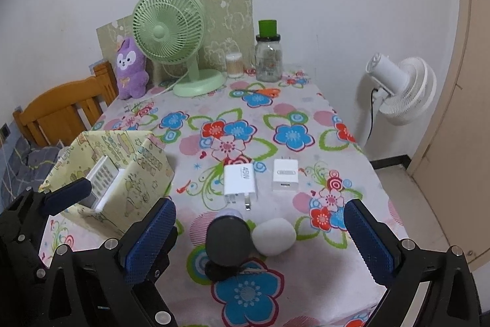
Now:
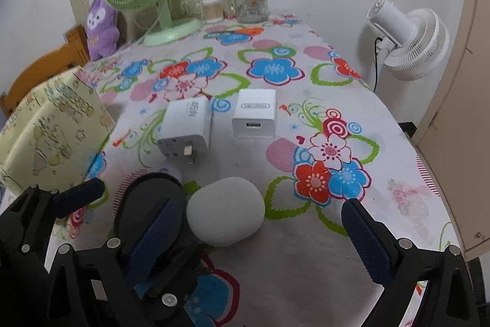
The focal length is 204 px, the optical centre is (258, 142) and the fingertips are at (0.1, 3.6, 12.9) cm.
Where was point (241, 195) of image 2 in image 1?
[283, 228]
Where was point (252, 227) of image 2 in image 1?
[289, 245]
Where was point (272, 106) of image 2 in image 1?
[297, 173]
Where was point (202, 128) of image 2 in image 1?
[254, 187]
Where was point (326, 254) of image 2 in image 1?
[330, 258]
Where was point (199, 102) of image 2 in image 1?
[248, 168]
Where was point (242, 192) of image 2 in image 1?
[283, 226]
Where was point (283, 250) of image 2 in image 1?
[306, 257]
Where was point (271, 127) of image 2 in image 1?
[296, 186]
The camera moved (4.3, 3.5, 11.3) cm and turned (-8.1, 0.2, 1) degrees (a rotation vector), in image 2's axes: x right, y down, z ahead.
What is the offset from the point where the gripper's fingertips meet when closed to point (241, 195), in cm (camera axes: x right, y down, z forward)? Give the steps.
Match in image 1: (283, 228)
Lens distortion: too large to triangulate
Estimated depth ≈ 13.6 cm
Right of the camera = (x − centre x) × depth / focal length = (241 − 258) × 13.6 / 204 = -1.1 cm
Down from the camera = (y − centre y) × depth / focal length = (195 − 142) × 13.6 / 204 = 3.5 cm
Offset = (right, down, depth) − fingertips = (-1.1, 3.5, 13.6) − (0.1, 3.6, 12.9) = (-1.2, -0.1, 0.7) cm
Is that point where the fingertips would close? maybe
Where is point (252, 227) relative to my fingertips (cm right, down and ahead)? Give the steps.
Match in image 1: (289, 245)
Lens distortion: too large to triangulate
Estimated depth ≈ 12.6 cm
Right of the camera ≈ -0.4 cm
Down from the camera ≈ 5.6 cm
Offset = (right, down, depth) − fingertips = (-0.4, 5.6, 12.6) − (0.1, 3.6, 12.9) = (-0.5, 2.0, -0.3) cm
Is that point where the fingertips would close? maybe
